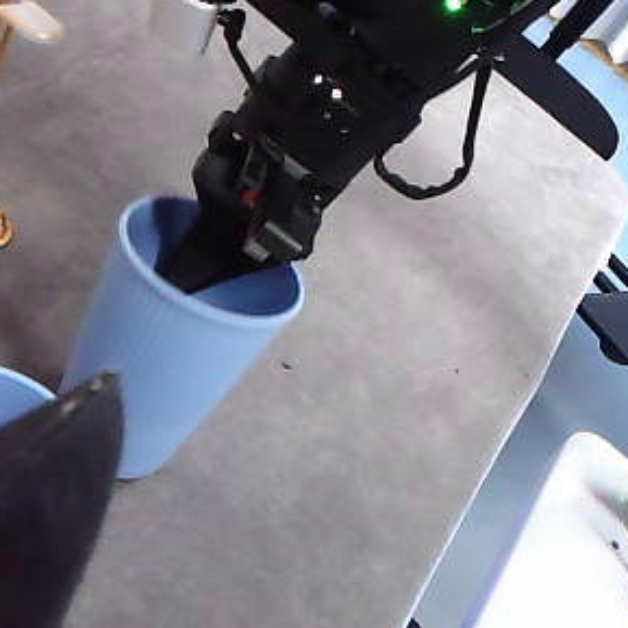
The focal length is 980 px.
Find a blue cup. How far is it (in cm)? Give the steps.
Pixel: (177, 346)
Opposite edges: (101, 279), (227, 389)
Size in pixels = sqrt((227 - 101)**2 + (389 - 279)**2) = 167 px
Real size ~ 6.9 cm
Depth = focal length * real size / size in pixels = 980 * 6.9 / 167 = 40.5 cm
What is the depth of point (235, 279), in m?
0.432
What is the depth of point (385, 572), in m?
0.493
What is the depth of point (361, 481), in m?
0.526
